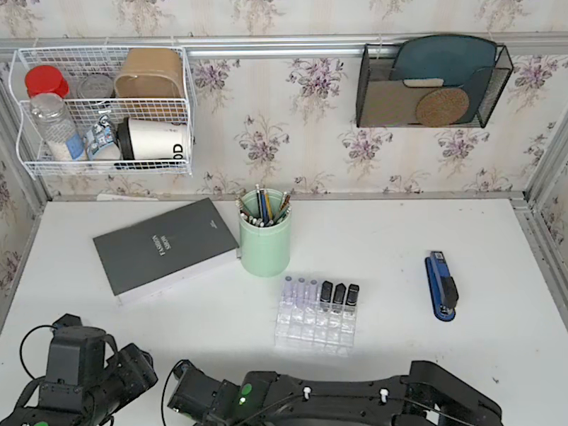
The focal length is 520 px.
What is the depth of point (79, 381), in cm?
57.5
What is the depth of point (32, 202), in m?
1.227
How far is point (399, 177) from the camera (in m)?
1.244
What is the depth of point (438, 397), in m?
0.549
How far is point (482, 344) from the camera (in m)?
0.994
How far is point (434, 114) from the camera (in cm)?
100.5
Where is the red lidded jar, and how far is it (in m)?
(41, 79), 0.933 m
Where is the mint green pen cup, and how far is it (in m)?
(264, 222), 0.952 m
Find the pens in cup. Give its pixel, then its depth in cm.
(262, 214), 104.4 cm
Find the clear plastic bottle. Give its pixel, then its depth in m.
(52, 116), 0.858 m
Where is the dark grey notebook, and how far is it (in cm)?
(132, 255), 107.3 cm
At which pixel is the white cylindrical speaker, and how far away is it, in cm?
(138, 140), 95.2 cm
